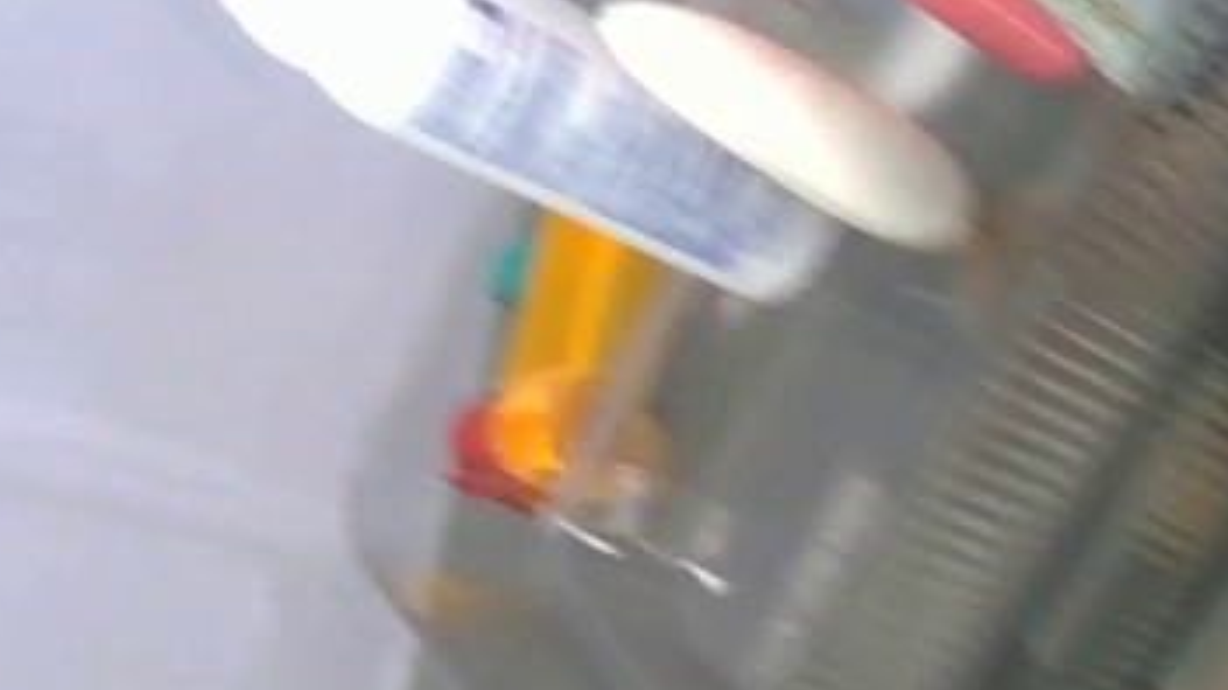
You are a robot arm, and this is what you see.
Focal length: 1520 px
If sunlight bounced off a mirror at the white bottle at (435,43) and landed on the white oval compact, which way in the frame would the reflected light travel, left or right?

Right.

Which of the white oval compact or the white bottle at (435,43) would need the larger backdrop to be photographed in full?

The white bottle.

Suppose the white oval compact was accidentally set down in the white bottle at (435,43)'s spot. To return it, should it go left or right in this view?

Right.

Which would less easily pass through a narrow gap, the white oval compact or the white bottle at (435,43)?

The white bottle.

